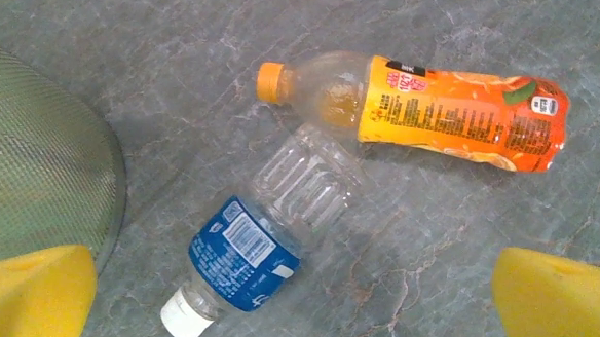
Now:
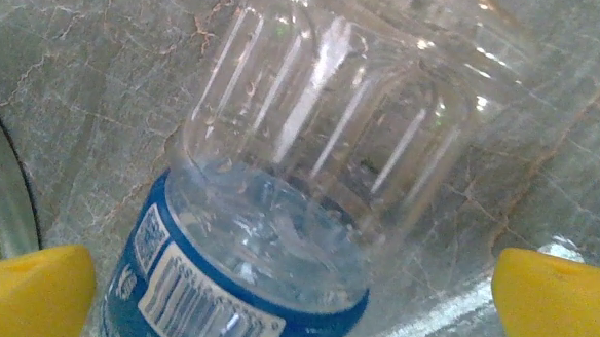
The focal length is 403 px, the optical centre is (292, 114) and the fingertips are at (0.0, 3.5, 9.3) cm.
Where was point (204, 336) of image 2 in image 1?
[248, 244]
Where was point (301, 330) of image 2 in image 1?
[280, 250]
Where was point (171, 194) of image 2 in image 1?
[242, 200]
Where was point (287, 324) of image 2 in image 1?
[276, 246]
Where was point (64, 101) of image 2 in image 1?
[166, 162]
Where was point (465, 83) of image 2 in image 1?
[347, 183]
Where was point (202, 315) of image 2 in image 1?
[249, 237]
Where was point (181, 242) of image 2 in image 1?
[246, 212]
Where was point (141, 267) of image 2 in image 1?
[226, 220]
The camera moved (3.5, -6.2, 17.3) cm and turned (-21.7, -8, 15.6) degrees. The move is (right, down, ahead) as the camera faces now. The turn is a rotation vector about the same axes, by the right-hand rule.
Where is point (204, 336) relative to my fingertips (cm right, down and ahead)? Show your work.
In image 1: (248, 244)
Lens distortion: small
With the camera's turn undone = (248, 244) rotated by (21.7, 8, -15.6) degrees = (320, 88)
Shift in y = 88 − 336 = -248 px
Pixels from centre = 88 − 114 = -26 px
Depth = (focal length × move down − pixels from centre × move ahead) ÷ shift = (403 × (-6.2) − (-26) × 17.3) ÷ (-248) = (-2498.6 − (-449.8)) ÷ (-248) = -2048.8 ÷ (-248) = 8.3 cm
Right of the camera = (x − centre x) × depth ÷ focal length = (204 − 292) × 8.3 ÷ 403 = -1.8 cm
Down from the camera = (y − centre y) × depth ÷ focal length = (336 − 114) × 8.3 ÷ 403 = 4.6 cm
Offset = (right, down, depth) − fingertips = (-1.8, 4.6, 8.3) − (0.0, 3.5, 9.3) = (-1.8, 1.1, -1.0) cm
Is that point where the fingertips would close? yes
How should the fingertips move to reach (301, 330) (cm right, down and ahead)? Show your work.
In image 1: (280, 250)
Lens distortion: small
With the camera's turn undone = (280, 250) rotated by (21.7, 8, -15.6) degrees = (351, 85)
Shift in y = 85 − 330 = -245 px
Pixels from centre = 85 − 114 = -29 px
Depth = (focal length × move down − pixels from centre × move ahead) ÷ shift = (403 × (-6.2) − (-29) × 17.3) ÷ (-245) = (-2498.6 − (-501.7)) ÷ (-245) = -1996.9 ÷ (-245) = 8.2 cm
Right of the camera = (x − centre x) × depth ÷ focal length = (301 − 292) × 8.2 ÷ 403 = 0.2 cm
Down from the camera = (y − centre y) × depth ÷ focal length = (330 − 114) × 8.2 ÷ 403 = 4.4 cm
Offset = (right, down, depth) − fingertips = (0.2, 4.4, 8.2) − (0.0, 3.5, 9.3) = (0.2, 0.9, -1.1) cm
Is that point where the fingertips would close? yes
